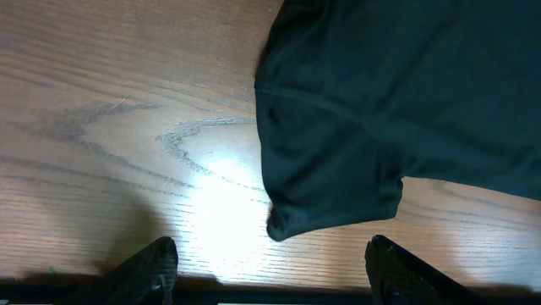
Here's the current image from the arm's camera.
tcp to the black fabric @ (399, 88) along the approach axis, how far
In millimetres, please. No need to be exact.
212 mm along the approach axis.
What's the left-right and up-down distance between where the gripper is pointing and the black fabric @ (399, 88)? In millimetres, please. No need to be exact.
Approximately 131 mm right and 8 mm up.
